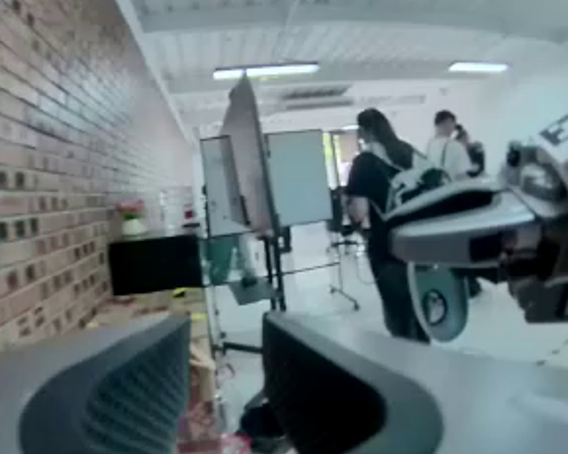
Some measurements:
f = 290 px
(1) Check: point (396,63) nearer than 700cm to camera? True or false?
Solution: True.
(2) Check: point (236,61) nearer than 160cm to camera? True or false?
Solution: False.
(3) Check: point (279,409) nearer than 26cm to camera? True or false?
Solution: True.
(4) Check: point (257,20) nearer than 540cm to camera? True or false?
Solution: True.
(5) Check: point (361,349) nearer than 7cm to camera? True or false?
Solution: False.
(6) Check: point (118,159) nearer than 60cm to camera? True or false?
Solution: False.
